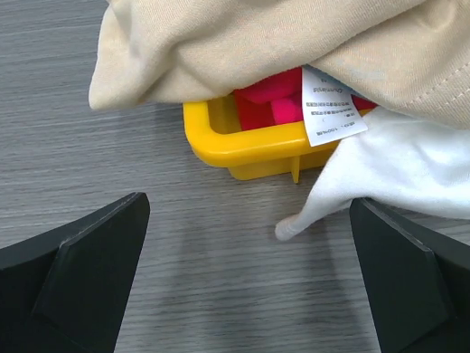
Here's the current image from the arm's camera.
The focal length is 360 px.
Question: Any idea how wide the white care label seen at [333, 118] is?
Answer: roughly 22mm

